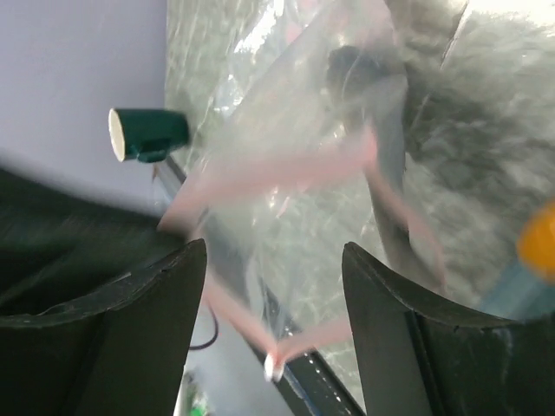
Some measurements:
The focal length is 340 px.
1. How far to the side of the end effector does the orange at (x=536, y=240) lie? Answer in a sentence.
The left-right offset of the orange at (x=536, y=240) with respect to the end effector is 8.9 centimeters to the right.
